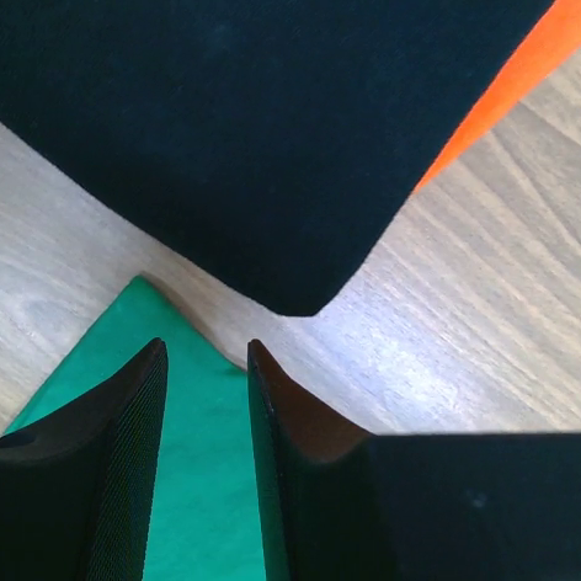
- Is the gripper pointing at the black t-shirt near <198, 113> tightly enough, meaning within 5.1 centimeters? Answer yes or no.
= no
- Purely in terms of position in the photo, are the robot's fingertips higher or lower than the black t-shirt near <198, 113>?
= lower
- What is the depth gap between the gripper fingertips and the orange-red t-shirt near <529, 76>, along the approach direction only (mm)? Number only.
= 53
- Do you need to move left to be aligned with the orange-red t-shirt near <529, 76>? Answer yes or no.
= no
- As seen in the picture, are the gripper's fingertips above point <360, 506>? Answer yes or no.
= yes
